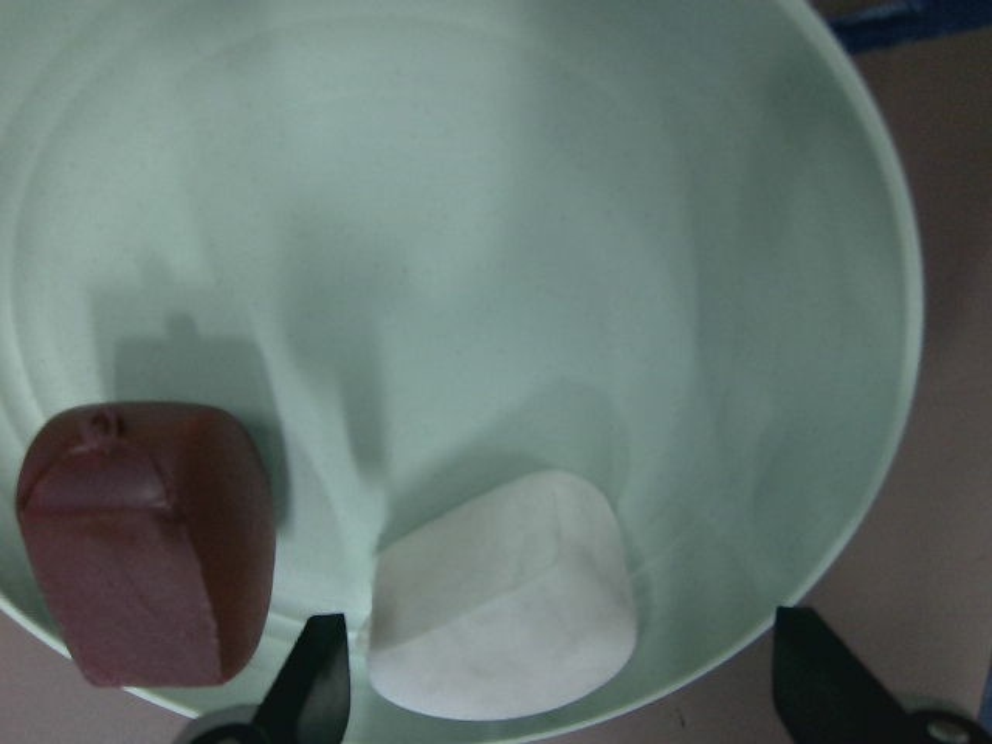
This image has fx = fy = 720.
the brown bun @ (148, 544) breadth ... 4.6 cm
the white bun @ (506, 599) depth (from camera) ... 14.1 cm
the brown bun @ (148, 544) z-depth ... 12.6 cm
